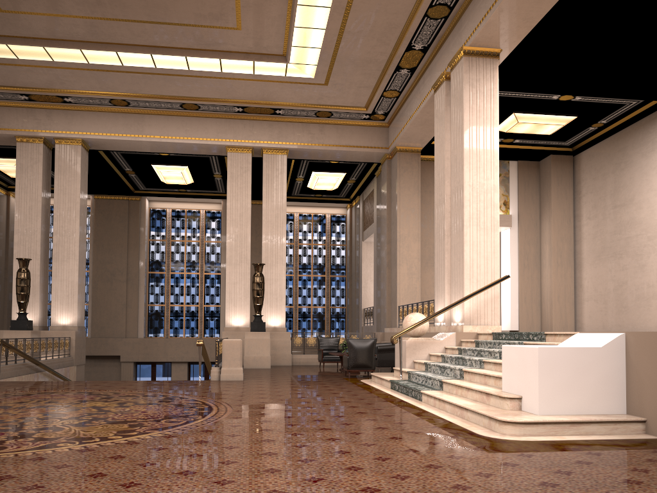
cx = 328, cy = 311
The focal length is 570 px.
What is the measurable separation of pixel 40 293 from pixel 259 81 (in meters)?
8.36

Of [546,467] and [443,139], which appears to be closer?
[546,467]

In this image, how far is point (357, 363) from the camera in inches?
463

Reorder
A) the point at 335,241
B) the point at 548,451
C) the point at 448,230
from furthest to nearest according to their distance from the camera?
1. the point at 335,241
2. the point at 448,230
3. the point at 548,451

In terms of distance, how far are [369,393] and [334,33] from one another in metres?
7.92

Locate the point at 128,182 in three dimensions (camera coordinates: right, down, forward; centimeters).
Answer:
(-746, -481, 2110)

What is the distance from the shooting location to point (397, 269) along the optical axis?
16274mm

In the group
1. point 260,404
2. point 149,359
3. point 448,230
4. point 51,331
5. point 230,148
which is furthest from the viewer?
point 149,359

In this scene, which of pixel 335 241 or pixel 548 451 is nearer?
pixel 548 451

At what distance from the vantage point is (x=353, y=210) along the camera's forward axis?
920 inches

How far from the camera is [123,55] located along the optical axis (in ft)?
42.8

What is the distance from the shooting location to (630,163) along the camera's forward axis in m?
14.6

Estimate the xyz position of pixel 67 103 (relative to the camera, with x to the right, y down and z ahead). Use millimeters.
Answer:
(-7210, -5740, 15626)

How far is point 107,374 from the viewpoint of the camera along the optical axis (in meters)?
22.5

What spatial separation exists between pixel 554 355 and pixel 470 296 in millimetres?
4362

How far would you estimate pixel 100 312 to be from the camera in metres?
22.3

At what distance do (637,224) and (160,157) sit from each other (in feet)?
45.9

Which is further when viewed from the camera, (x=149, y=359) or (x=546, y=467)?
(x=149, y=359)

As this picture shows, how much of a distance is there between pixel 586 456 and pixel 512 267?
45.6 feet

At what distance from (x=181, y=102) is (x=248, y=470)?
13.9m

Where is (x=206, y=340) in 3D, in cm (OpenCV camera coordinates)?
(-485, 116, 2244)

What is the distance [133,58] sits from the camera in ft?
43.3

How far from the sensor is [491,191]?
10672 millimetres
